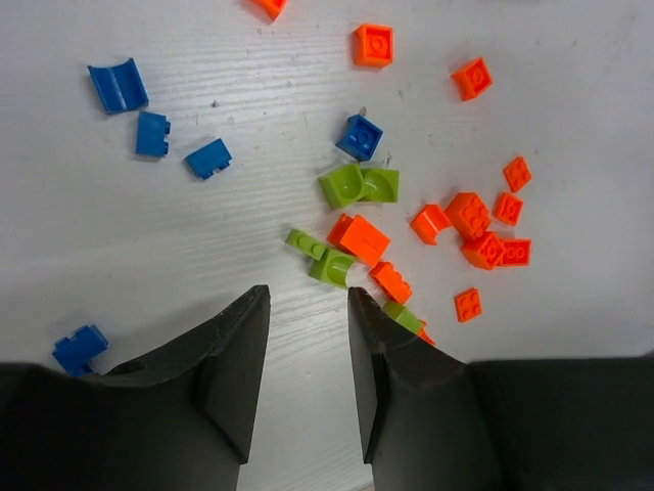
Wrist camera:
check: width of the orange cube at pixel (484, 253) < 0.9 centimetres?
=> No.
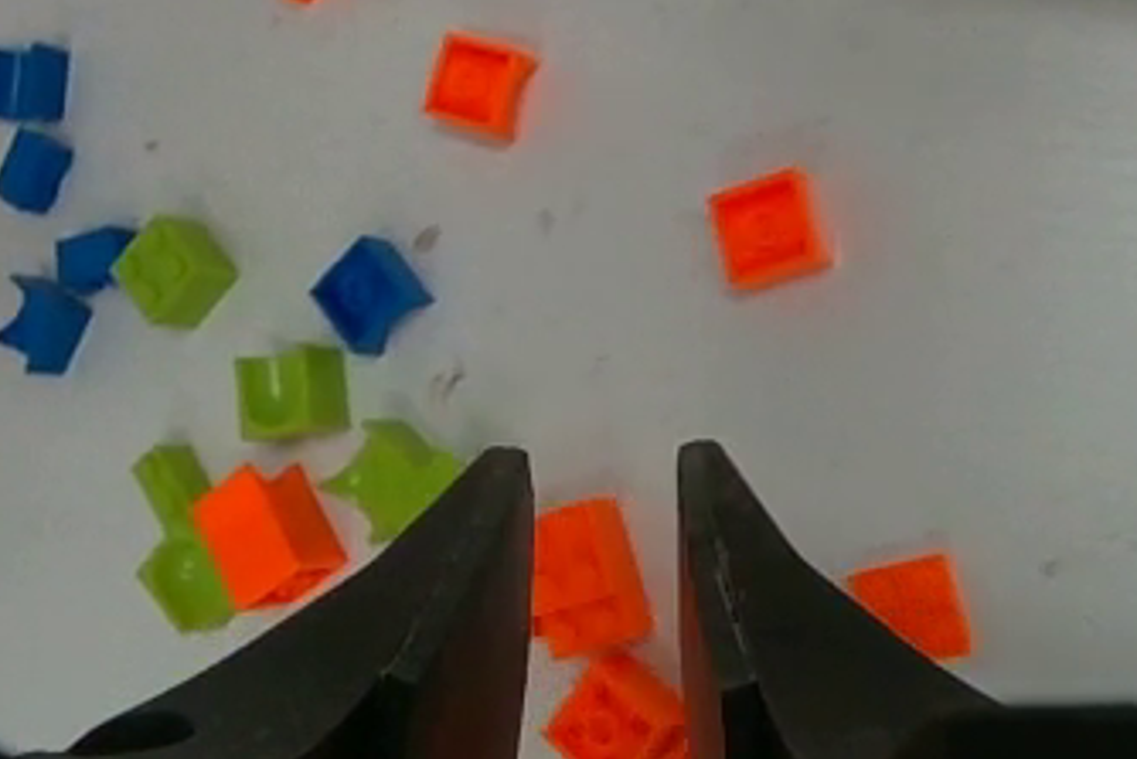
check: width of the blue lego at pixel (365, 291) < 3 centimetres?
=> Yes.
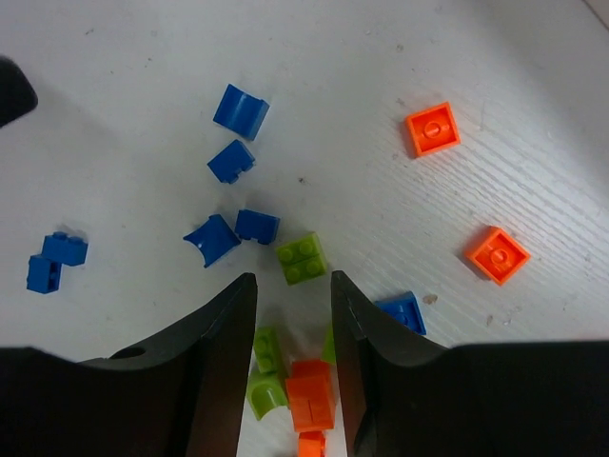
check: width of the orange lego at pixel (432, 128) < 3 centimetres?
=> Yes.
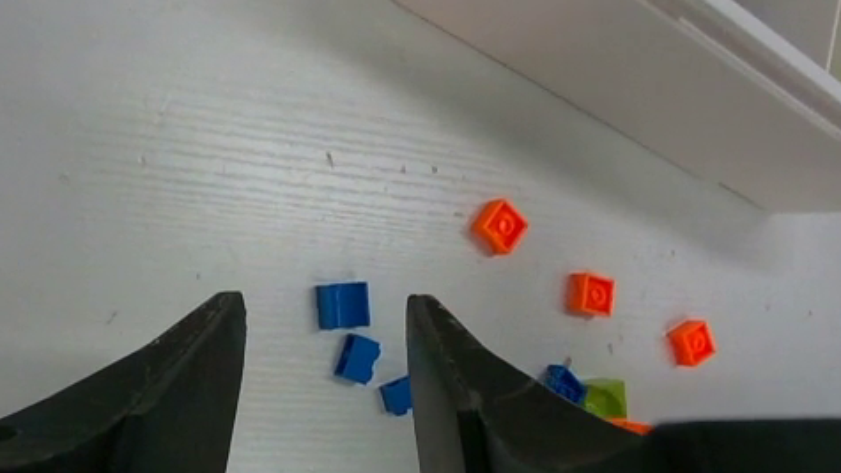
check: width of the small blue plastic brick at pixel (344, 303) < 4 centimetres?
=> Yes.
